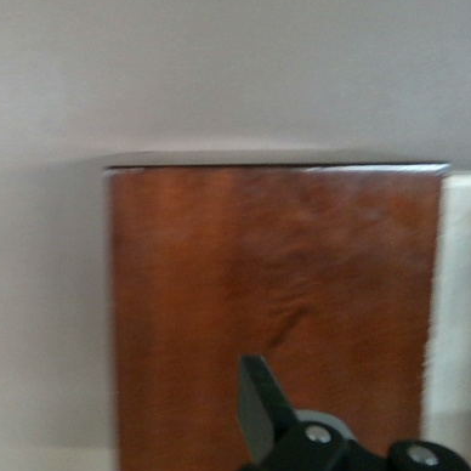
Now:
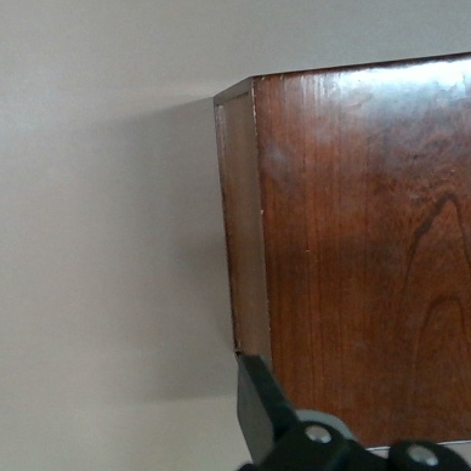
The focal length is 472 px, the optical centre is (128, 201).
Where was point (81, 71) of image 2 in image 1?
[4, 114]
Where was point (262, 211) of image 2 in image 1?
[115, 301]
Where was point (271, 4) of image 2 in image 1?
[197, 64]
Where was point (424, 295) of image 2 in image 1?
hidden
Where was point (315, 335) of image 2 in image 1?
[160, 427]
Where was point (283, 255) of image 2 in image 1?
[133, 346]
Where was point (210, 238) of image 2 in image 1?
hidden
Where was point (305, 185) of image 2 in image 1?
[158, 280]
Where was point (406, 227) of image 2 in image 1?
[259, 333]
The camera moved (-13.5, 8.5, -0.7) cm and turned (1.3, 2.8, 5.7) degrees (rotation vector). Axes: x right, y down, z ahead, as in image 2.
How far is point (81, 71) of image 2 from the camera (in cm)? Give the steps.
Same point in image 1: (4, 114)
Lens distortion: small
Corrected for the turn = (4, 114) rotated by (-1.3, -2.8, -5.7) degrees = (-28, 138)
Disparity in x = -28 - 81 = -109 px
Pixels from centre = -28 - 128 = -156 px
Depth = (focal length * move right - pixels from centre * move ahead) / disparity = (472 * (-13.5) - (-156) * (-0.7)) / (-109) = (-6372 - 109.2) / (-109) = -6481.2 / (-109) = 59.5 cm
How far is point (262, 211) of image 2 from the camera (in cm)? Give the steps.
Same point in image 1: (115, 301)
Lens distortion: small
Corrected for the turn = (115, 301) rotated by (-1.3, -2.8, -5.7) degrees = (102, 314)
Disparity in x = 102 - 262 = -160 px
Pixels from centre = 102 - 128 = -26 px
Depth = (focal length * move right - pixels from centre * move ahead) / disparity = (472 * (-13.5) - (-26) * (-0.7)) / (-160) = (-6372 - 18.2) / (-160) = -6390.2 / (-160) = 39.9 cm
